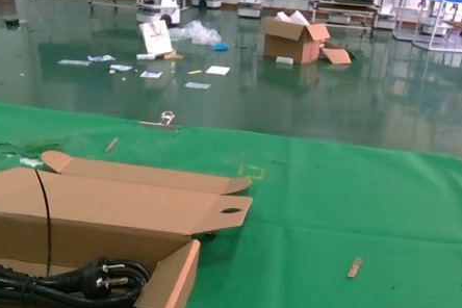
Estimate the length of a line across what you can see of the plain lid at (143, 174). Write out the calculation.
Real span ≈ 29.2 cm
Endpoints: (43, 160), (246, 189)
Apparent span = √((246 − 43)² + (189 − 160)²) = 205 px
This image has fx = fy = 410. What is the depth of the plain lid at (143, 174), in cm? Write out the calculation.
Distance from the camera = focal length × real span ÷ apparent span = 410 × 29.2 ÷ 205 = 58.4 cm
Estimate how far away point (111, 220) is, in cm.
40.7
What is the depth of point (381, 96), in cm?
366.5
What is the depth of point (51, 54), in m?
3.83
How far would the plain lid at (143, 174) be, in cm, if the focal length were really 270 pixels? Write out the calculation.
Distance from the camera = focal length × real span ÷ apparent span = 270 × 29.2 ÷ 205 = 38.5 cm
